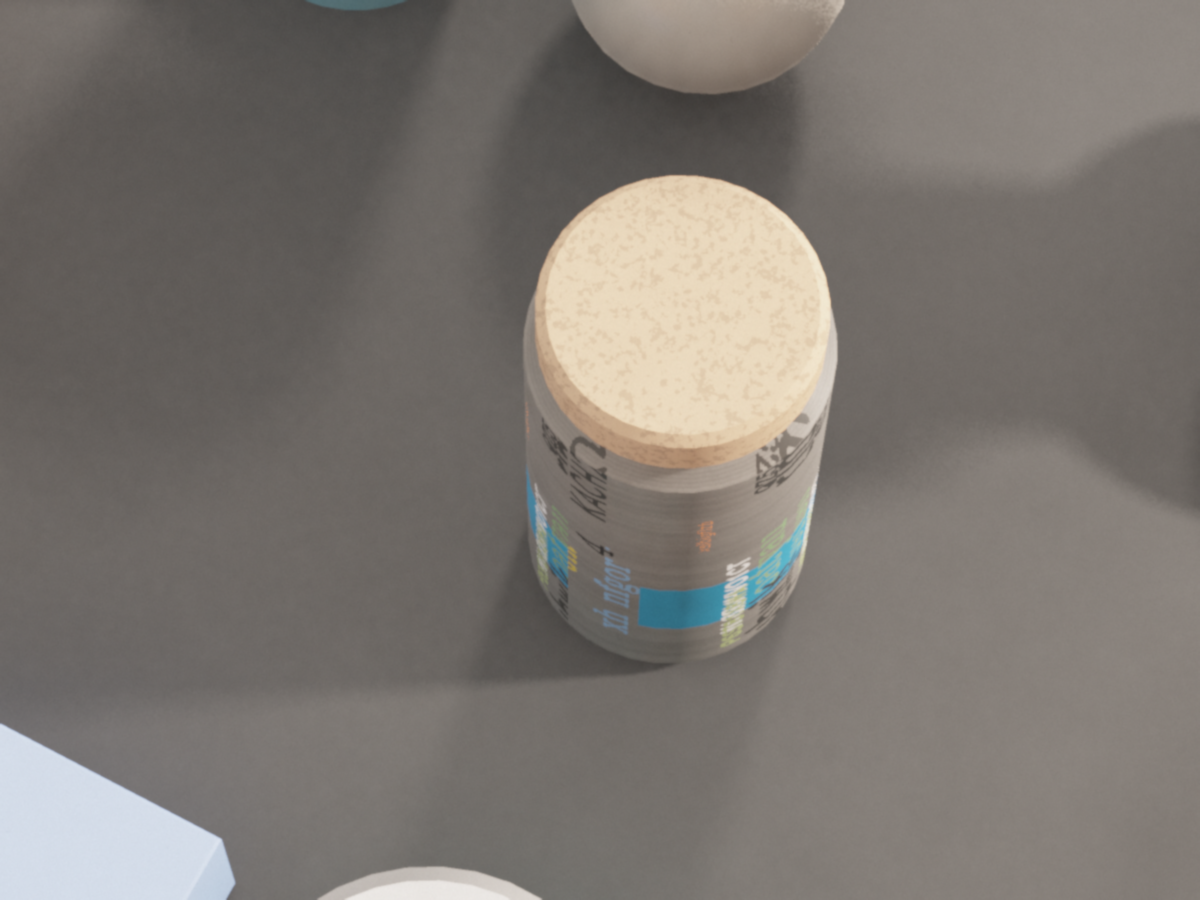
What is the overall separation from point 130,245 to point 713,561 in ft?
0.591

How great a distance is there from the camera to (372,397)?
35.31 inches

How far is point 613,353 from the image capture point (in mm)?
756

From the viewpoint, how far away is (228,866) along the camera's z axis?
0.841 metres

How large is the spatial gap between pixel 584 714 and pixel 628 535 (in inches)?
3.40

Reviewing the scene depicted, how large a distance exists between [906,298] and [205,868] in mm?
213

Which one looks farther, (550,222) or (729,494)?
(550,222)

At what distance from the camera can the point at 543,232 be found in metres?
0.912

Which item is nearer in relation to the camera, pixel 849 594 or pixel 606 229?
pixel 606 229

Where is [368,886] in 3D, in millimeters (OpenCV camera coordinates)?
(-48, 91, 822)

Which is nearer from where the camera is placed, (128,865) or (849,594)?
(128,865)

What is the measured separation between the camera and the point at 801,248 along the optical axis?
764 mm

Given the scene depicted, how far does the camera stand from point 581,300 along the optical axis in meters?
0.760

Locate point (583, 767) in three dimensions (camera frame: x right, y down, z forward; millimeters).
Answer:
(-4, 70, 866)

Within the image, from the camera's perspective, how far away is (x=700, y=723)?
2.854 ft

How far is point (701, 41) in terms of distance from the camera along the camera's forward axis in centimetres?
87.8
